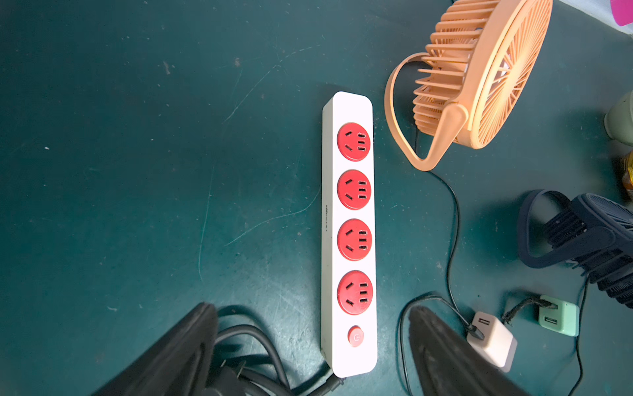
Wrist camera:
1. If this photo were mirrored top-to-bottom, would the orange desk fan appear on the right or left of the power strip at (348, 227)?
[1] left [2] right
2
2. To set a sponge in the same half of the image as the orange desk fan, should the robot put it in the left or right half?
[1] left [2] right
2
3. Turn the image a quarter turn counterclockwise. Which of the power strip or the orange desk fan would then be further left?
[1] the power strip [2] the orange desk fan
2
